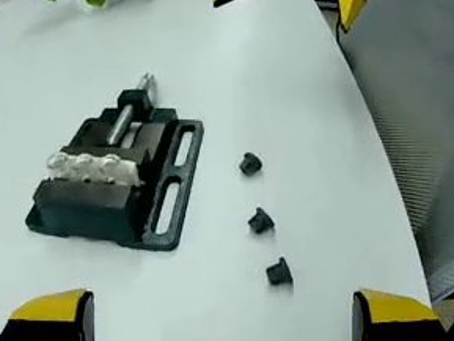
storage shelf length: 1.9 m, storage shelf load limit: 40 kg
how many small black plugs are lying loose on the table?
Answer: three
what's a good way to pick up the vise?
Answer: grip it firmly by its body
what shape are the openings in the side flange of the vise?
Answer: they're long, narrow slots.
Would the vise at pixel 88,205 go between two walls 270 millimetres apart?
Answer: yes
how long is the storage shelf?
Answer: 1.9 m
